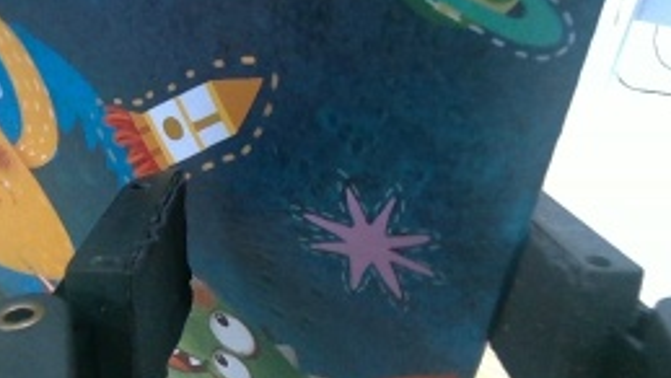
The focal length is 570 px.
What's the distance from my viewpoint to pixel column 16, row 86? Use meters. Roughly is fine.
The depth is 0.12 m.
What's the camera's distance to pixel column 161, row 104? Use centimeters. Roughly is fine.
About 9 cm from the camera.
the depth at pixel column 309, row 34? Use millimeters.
75 mm.
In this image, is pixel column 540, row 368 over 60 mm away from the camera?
yes
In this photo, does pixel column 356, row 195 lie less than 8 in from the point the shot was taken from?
yes
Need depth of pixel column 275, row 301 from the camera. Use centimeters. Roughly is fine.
It's roughly 10 cm from the lens.
